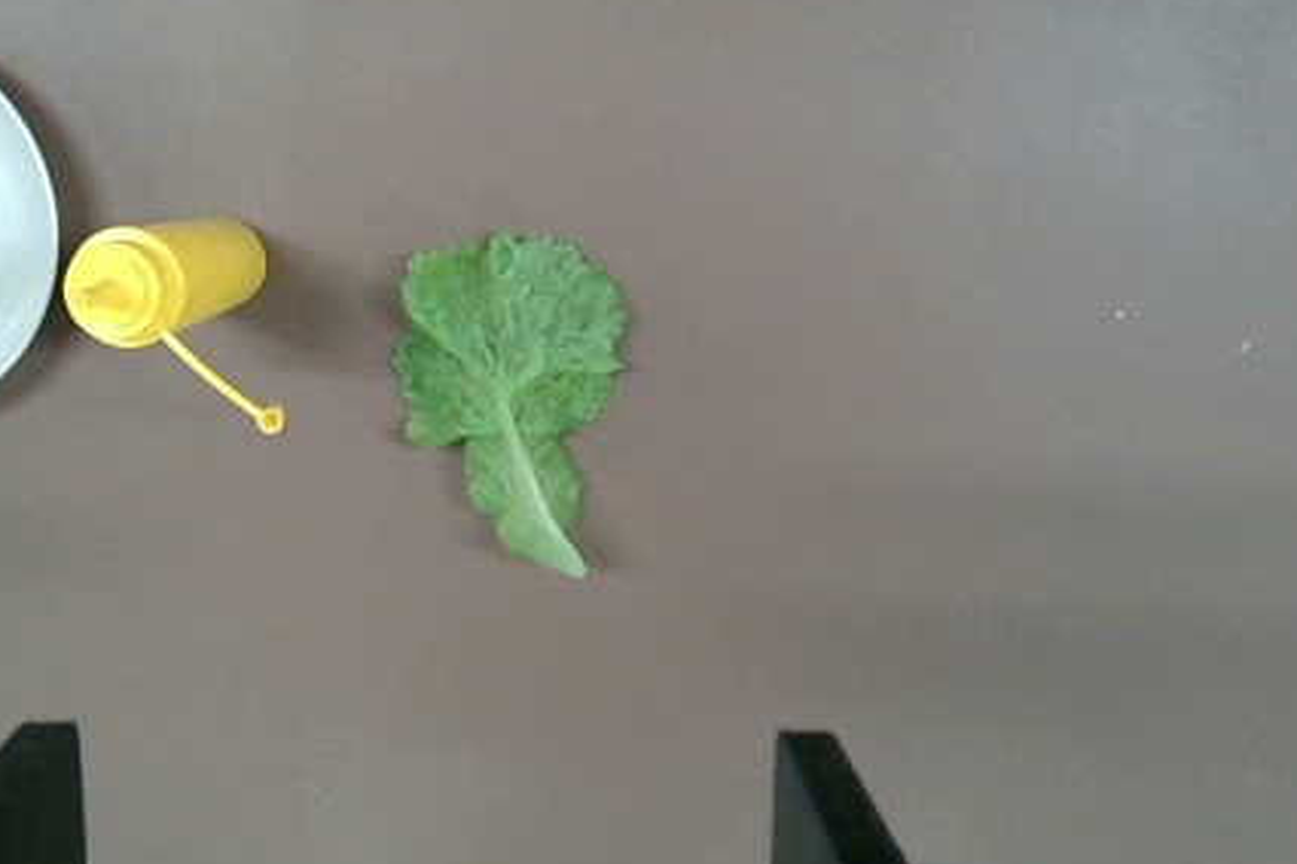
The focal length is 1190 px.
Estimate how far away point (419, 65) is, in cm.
58.6
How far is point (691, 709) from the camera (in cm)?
63.2
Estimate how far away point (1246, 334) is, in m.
0.59
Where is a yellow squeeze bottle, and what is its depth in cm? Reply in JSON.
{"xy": [138, 285], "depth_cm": 46.3}
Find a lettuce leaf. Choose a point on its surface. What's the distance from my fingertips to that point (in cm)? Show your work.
Where the fingertips would meet: pixel (439, 759), depth: about 16.4 cm
Lettuce leaf: pixel (505, 361), depth: about 58.7 cm
Ahead = object depth - fingertip depth = 58.7 - 16.4 = 42.3 cm
Right of the fingertips: about 0.5 cm
Down from the fingertips: about -4.4 cm
Total distance = sqrt(ahead^2 + right^2 + down^2) = sqrt(42.3^2 + 0.5^2 + (-4.4)^2) = 42.5 cm
